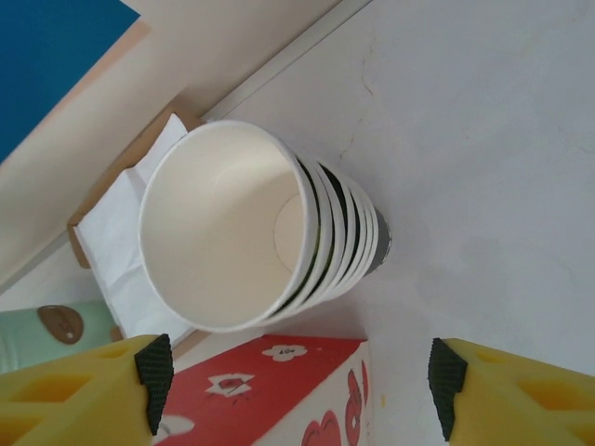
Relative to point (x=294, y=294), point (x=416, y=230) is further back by 167 mm.
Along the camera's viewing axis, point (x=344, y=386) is 253 mm out.
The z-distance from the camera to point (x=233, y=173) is 193 mm.
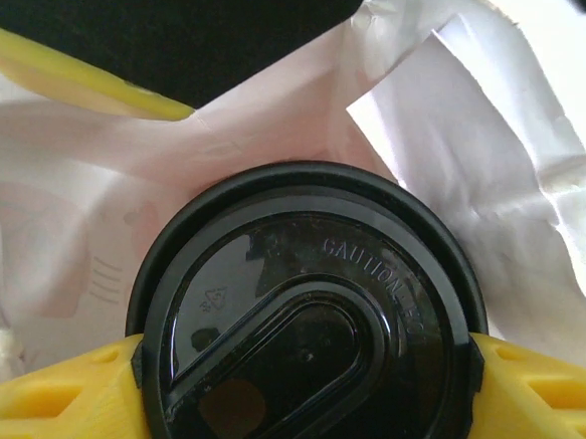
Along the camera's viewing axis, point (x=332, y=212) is 86 mm out.
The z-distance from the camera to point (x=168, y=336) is 86 mm.
